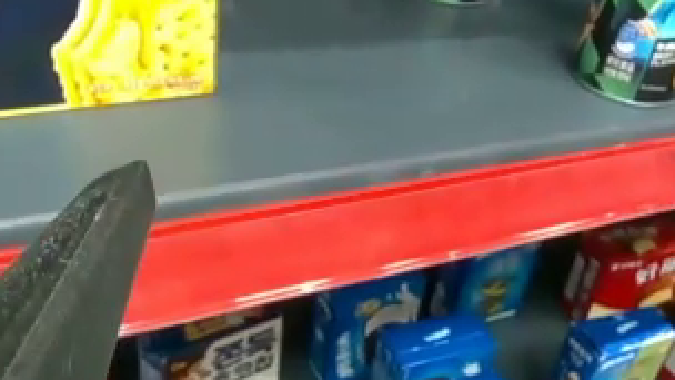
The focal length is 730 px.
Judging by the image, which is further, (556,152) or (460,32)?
(460,32)

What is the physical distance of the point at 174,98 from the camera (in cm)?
33.3

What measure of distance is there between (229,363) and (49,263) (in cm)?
49.8

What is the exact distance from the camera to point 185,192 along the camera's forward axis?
0.267 metres

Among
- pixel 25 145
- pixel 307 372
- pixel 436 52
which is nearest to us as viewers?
pixel 25 145

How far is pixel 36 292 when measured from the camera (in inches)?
3.66

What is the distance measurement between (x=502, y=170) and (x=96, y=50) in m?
0.179

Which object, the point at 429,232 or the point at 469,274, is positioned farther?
the point at 469,274

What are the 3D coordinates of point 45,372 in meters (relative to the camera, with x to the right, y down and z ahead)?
(-0.034, 0.021, 0.085)

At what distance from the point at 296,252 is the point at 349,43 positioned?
17.1cm

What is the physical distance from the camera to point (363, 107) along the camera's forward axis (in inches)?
13.59

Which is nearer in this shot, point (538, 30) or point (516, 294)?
point (538, 30)

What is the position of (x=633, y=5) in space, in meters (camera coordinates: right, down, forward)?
(0.150, -0.093, 0.363)

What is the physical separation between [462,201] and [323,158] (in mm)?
64

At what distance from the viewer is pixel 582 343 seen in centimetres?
66.4

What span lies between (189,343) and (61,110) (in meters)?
0.278

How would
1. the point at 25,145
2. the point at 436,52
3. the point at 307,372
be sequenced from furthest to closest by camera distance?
1. the point at 307,372
2. the point at 436,52
3. the point at 25,145

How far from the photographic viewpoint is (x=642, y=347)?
657mm

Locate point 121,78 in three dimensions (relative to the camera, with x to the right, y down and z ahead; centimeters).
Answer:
(-9.2, -4.7, 31.6)

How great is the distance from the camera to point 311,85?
1.184ft

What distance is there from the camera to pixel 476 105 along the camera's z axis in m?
0.362

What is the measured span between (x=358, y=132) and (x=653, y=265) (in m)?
0.582

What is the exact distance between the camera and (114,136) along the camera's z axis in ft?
0.985
